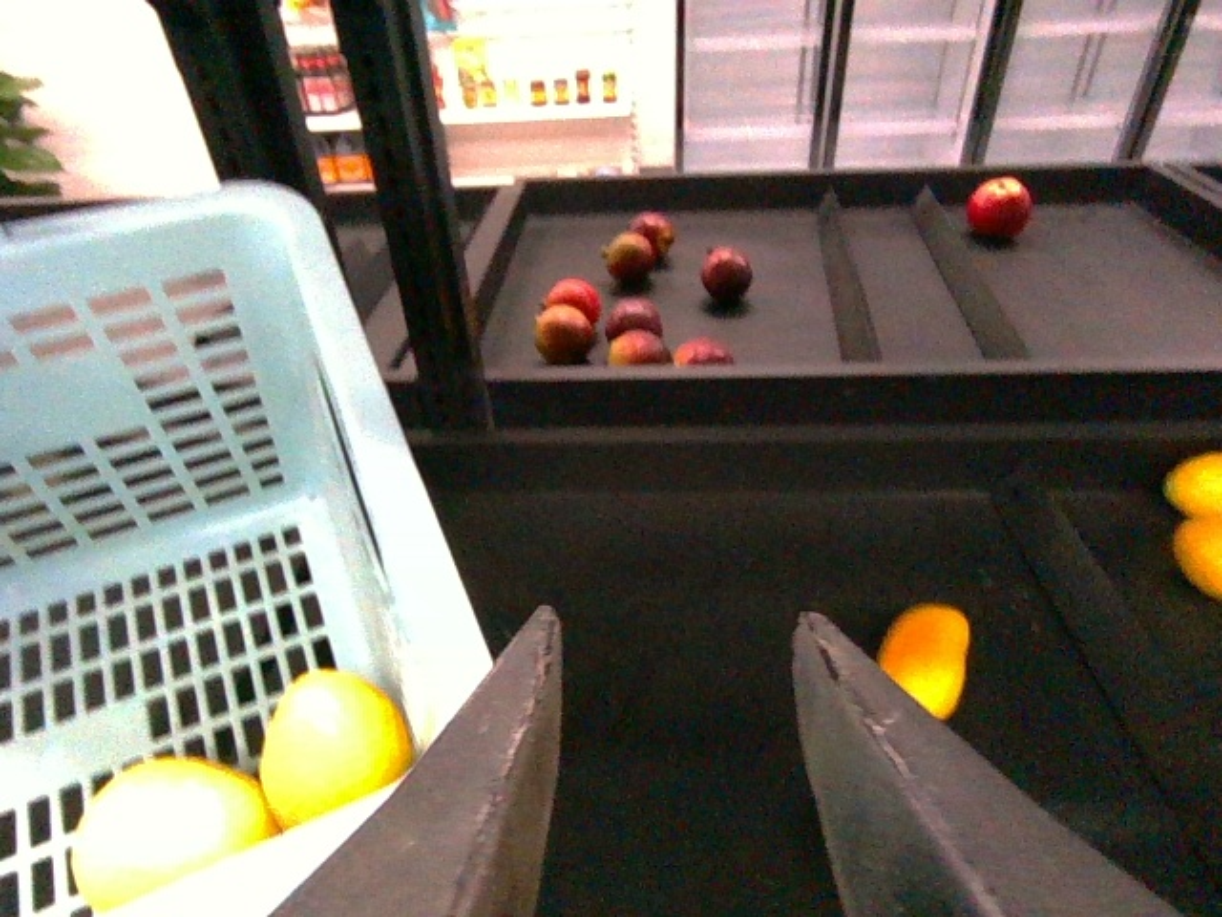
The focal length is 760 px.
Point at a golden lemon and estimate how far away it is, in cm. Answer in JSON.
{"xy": [923, 654], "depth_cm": 57.7}
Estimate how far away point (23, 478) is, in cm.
35.6
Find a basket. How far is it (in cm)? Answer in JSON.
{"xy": [218, 524], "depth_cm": 42.4}
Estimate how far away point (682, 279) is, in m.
1.143
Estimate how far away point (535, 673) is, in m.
0.082
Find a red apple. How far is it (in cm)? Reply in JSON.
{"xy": [999, 205], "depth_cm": 119.7}
